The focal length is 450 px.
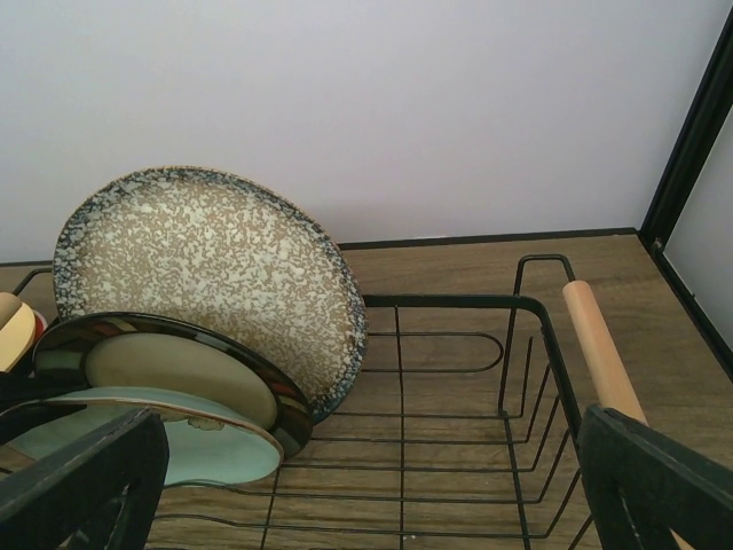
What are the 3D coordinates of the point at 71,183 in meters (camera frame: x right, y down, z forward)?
(-0.425, -0.132, 0.641)

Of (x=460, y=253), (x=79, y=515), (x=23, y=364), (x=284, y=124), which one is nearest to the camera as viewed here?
(x=79, y=515)

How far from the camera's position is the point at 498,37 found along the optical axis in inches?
19.30

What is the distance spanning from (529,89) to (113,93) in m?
0.507

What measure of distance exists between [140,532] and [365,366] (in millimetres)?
433

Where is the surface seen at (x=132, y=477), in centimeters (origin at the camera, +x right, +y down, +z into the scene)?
(-4.3, 3.8, 8.2)

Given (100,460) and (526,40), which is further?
(526,40)

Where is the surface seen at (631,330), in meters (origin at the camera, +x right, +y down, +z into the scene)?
(0.307, 0.064, 0.509)

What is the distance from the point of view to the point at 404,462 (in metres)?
0.427

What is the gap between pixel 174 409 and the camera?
286 mm

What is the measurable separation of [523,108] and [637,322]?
0.946ft

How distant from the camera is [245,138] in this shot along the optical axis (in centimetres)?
58.4

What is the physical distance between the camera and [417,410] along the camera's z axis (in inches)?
18.31

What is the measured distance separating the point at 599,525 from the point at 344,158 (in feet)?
1.831

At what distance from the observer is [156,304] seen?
15.44 inches

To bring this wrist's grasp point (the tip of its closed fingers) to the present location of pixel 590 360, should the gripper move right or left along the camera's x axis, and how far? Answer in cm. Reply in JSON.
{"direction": "right", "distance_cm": 13.4}

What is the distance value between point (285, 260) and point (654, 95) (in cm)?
48.7

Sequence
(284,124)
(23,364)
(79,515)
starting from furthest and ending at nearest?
(284,124)
(23,364)
(79,515)

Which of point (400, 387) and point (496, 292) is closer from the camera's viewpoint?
point (400, 387)

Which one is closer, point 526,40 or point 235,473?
point 235,473

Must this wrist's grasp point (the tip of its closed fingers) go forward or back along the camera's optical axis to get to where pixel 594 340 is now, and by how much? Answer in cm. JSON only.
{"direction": "forward", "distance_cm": 17.6}

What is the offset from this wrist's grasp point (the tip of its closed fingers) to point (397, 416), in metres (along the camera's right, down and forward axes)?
(0.033, 0.111, 0.364)

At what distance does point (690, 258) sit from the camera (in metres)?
0.588

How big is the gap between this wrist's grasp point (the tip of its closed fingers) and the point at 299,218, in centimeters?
25.4

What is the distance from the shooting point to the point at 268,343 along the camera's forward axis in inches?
15.73

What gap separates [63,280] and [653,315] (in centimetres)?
61.5

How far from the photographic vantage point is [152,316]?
301mm
